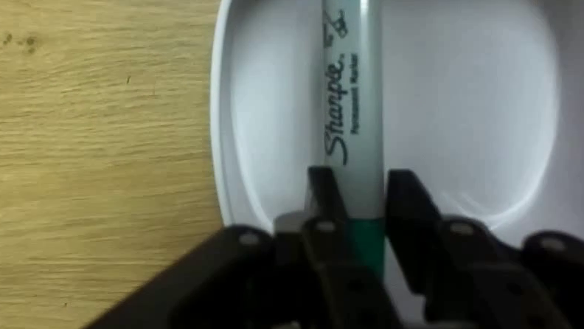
Is the bowl at pixel (470, 80) nearer to the camera than the marker at pixel (352, 80), or the other way round? Answer in a sentence.
The marker is nearer.
For the log: distance between the spot at (315, 122) and the bowl at pixel (470, 80), in m? Tell me briefly.
Close to 0.080 m.
Between the marker at pixel (352, 80) and the spot at (346, 89), what's the distance, in m? Tell me briefly.
Best guess: 0.003 m.
